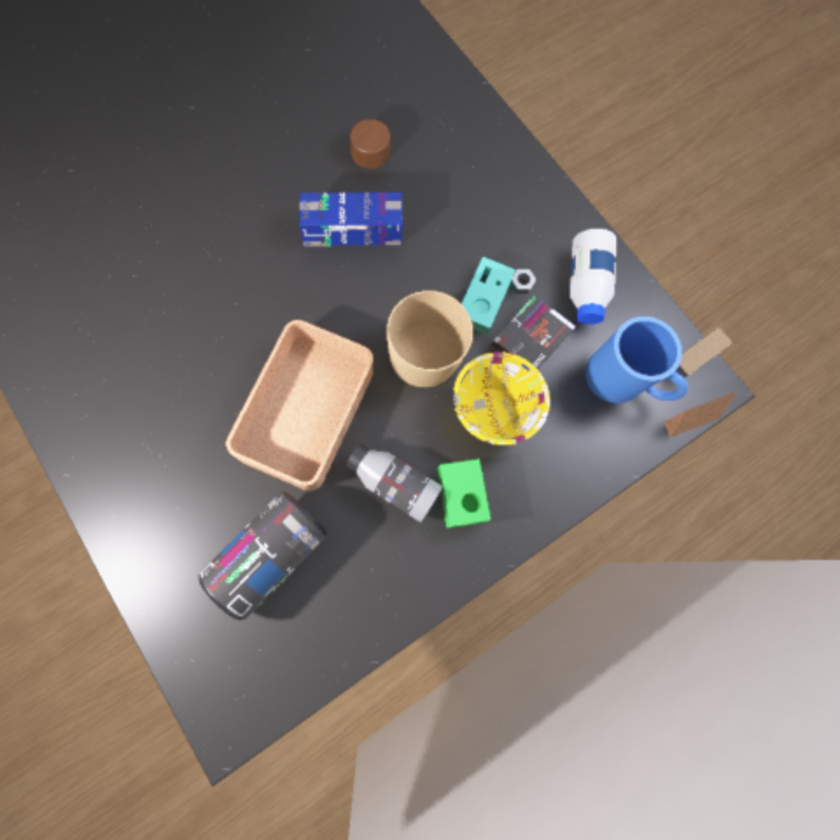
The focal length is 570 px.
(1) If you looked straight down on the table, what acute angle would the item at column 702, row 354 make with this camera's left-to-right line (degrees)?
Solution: 36
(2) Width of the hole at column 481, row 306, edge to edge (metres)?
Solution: 0.02
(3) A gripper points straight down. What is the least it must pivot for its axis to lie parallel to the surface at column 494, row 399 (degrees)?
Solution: 88
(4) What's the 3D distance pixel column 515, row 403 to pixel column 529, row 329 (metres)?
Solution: 0.09
